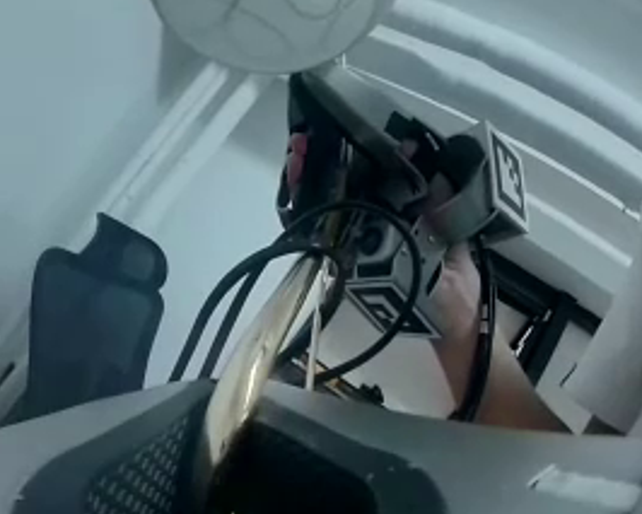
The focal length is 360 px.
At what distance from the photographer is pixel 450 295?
26.6cm

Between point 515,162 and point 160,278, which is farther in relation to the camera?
point 160,278

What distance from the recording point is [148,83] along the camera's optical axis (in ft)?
4.840

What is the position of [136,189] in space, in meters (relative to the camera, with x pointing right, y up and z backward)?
(-0.722, 0.253, -1.299)

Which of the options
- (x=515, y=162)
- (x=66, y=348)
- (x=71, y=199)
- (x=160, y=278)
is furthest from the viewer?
(x=71, y=199)

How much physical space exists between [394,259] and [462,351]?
109 mm

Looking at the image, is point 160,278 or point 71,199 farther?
point 71,199

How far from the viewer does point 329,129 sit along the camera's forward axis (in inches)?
9.31

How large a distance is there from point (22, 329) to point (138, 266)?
727 millimetres

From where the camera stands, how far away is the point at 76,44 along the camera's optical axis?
0.993m

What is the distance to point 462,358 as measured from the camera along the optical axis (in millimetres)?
291

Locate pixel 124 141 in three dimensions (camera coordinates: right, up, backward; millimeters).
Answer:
(-964, 564, -1565)

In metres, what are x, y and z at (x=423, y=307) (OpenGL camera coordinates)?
(0.067, -0.034, -0.254)

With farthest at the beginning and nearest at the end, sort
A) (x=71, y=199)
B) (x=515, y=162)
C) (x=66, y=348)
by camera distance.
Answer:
(x=71, y=199)
(x=66, y=348)
(x=515, y=162)

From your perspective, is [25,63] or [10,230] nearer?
[25,63]

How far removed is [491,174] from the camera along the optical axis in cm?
24.5

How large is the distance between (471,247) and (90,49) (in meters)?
1.489

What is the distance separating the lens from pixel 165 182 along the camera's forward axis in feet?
4.239

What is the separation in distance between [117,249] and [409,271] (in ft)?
3.195

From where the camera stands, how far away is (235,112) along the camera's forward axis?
1.382 meters

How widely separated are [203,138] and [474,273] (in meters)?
1.288

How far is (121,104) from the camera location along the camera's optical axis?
4.607ft

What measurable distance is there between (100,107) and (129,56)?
27.0cm
